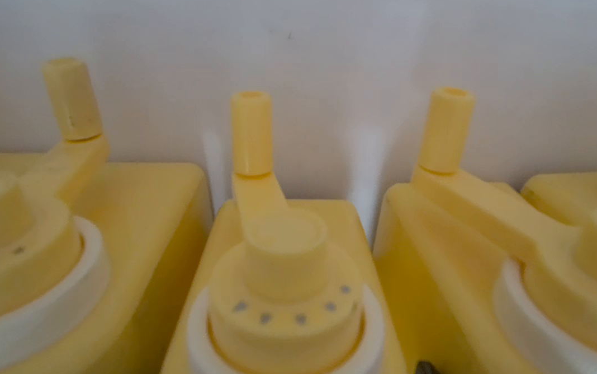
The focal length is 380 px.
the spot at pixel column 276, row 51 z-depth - 11.9 centimeters
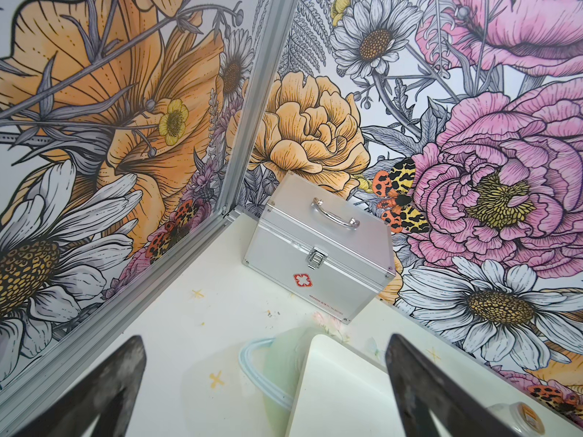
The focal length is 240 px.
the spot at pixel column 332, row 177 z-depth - 56.2 centimeters
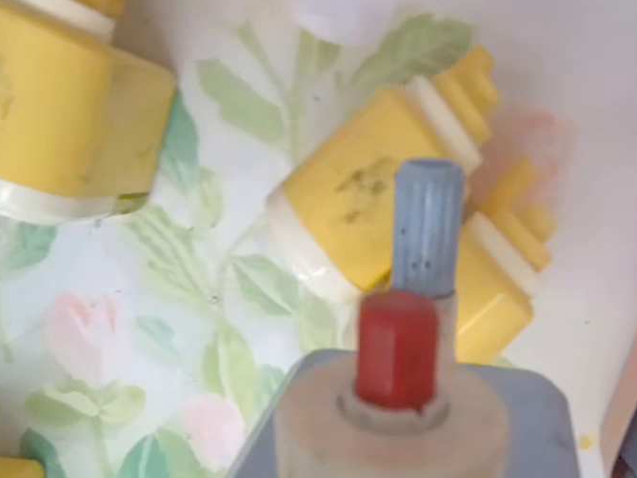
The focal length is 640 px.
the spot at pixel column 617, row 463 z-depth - 26.5 centimeters
